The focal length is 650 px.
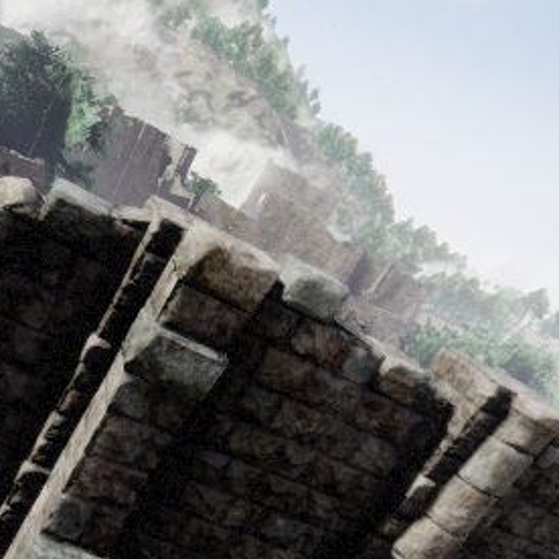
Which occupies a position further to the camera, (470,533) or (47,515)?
(470,533)

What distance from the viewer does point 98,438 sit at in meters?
5.78

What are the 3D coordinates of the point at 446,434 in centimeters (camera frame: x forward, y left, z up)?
(799, -197, -190)

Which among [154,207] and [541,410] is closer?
[154,207]

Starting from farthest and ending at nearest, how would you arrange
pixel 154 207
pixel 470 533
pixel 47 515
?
1. pixel 470 533
2. pixel 154 207
3. pixel 47 515

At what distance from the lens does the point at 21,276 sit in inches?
251

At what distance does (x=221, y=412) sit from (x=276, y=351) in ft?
3.06

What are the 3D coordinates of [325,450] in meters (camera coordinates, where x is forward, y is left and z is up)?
(7.80, -0.55, -2.09)

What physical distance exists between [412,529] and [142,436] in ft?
12.9

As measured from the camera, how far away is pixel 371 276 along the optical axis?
3327 inches

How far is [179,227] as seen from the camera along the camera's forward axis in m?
6.41

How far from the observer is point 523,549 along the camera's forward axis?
894 cm

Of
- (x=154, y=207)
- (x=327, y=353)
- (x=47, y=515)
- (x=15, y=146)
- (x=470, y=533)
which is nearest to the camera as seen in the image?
(x=47, y=515)

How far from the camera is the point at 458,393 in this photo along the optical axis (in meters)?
8.22

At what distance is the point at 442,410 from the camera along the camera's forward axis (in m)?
8.05

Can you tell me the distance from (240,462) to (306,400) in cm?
109

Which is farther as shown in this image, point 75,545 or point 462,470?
point 462,470

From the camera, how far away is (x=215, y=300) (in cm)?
589

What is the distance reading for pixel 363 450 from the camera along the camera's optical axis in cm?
793

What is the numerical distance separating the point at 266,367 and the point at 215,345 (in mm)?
1483

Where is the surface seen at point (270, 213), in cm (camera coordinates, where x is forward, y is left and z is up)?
(7714, 147, 677)

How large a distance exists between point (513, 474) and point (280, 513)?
2.73 m

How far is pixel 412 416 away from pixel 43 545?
4.55 meters
